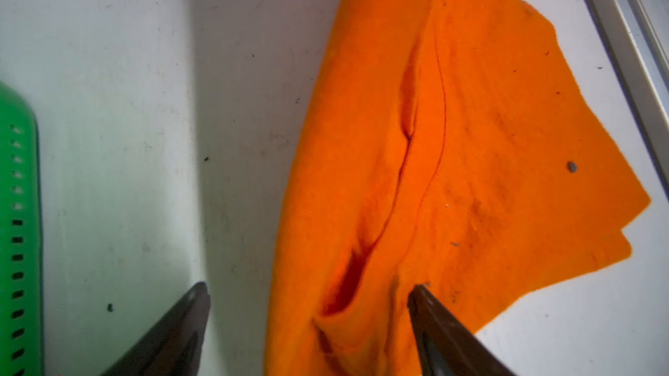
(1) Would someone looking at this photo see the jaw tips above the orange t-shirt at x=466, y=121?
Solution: no
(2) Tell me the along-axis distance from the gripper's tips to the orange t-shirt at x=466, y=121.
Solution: about 0.064 m
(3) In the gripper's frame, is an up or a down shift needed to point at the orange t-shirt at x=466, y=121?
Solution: up
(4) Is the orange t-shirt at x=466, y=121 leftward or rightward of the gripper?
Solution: right
